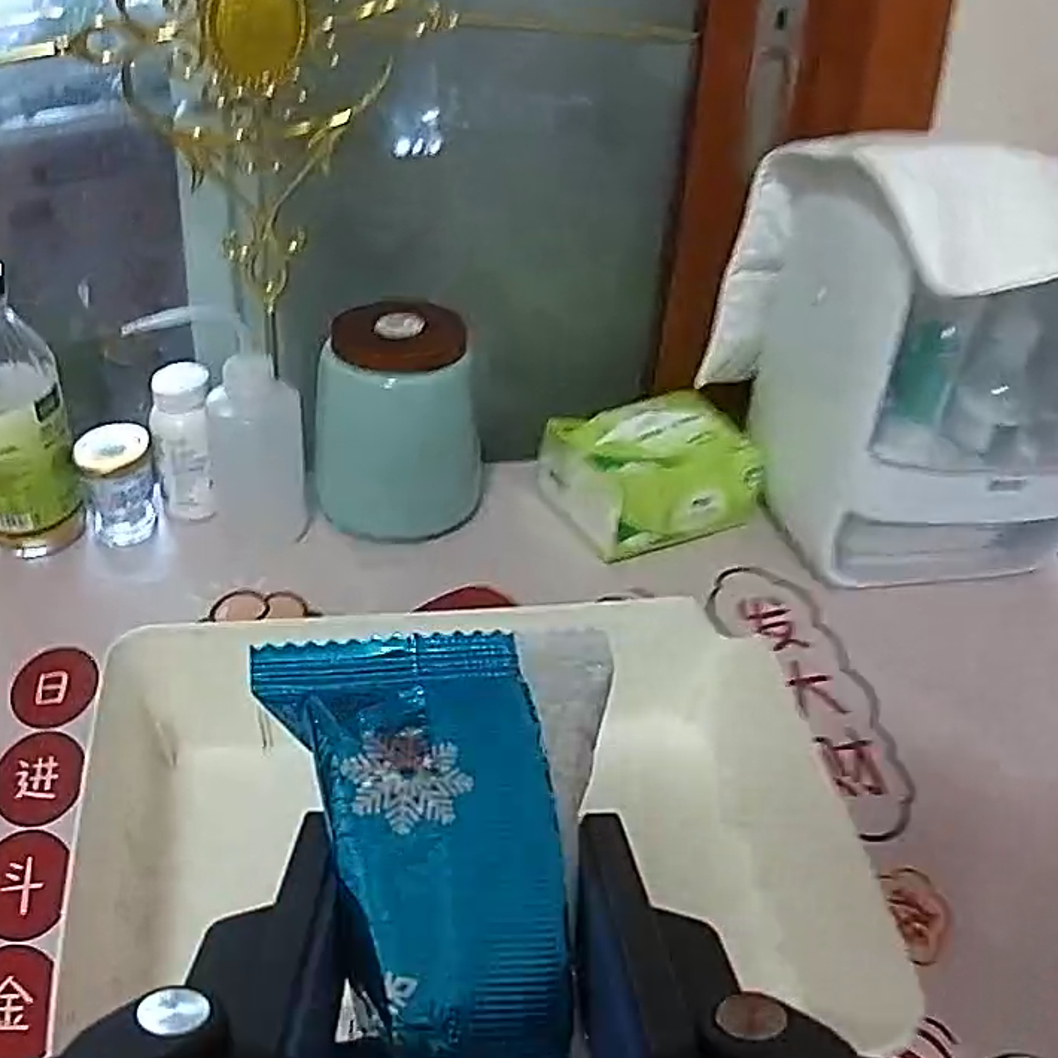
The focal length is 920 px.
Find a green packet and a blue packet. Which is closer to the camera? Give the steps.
Green packet: pixel (654, 473), depth ≈ 58.3 cm
Blue packet: pixel (422, 735), depth ≈ 11.1 cm
Comparison: 11.1 < 58.3
Answer: blue packet
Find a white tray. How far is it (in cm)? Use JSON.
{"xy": [198, 796], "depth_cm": 45.6}
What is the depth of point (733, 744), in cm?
45.8
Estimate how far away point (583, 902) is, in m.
0.101
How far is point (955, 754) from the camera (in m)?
0.488
